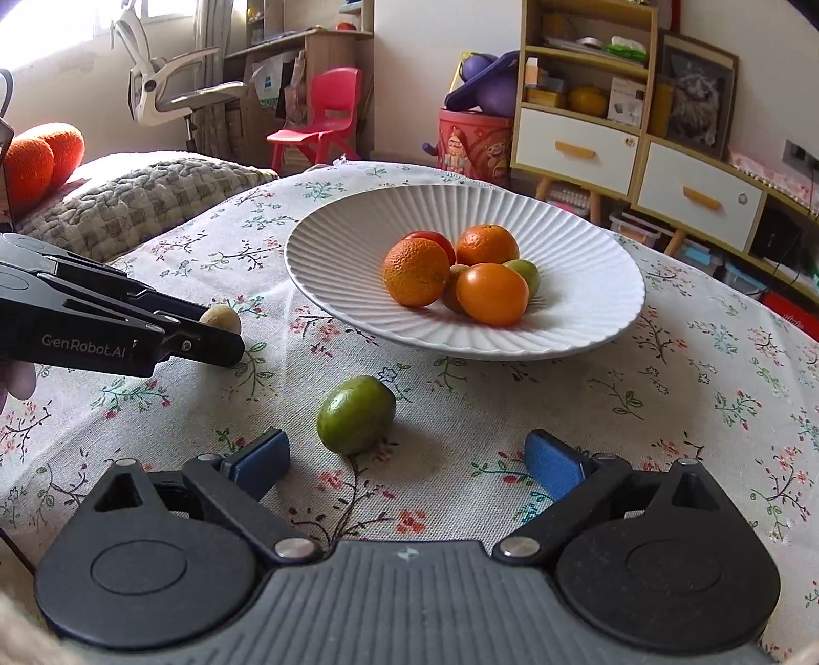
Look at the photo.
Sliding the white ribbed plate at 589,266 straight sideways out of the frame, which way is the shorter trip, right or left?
Right
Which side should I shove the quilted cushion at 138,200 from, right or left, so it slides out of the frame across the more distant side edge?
Left
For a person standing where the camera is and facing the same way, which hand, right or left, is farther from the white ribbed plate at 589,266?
Left
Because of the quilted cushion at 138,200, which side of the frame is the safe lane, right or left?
Right
